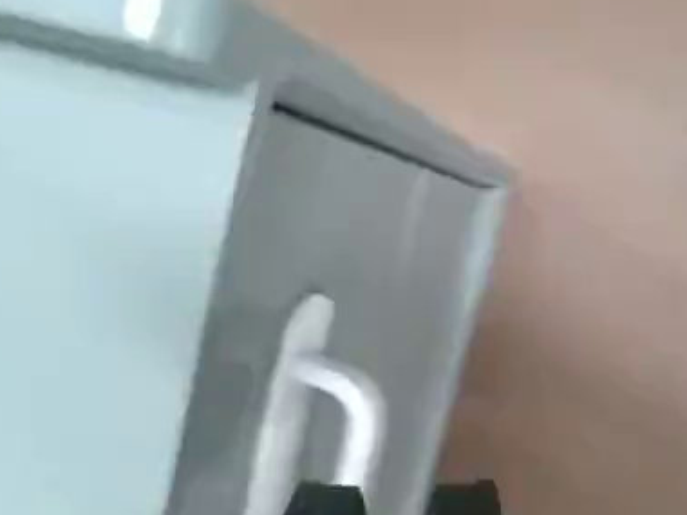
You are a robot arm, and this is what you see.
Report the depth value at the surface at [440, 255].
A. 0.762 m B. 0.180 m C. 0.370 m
C. 0.370 m
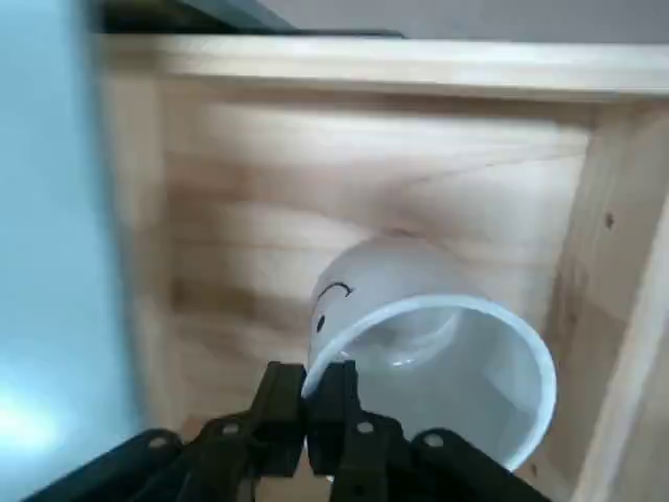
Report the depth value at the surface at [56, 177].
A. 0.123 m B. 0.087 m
A. 0.123 m
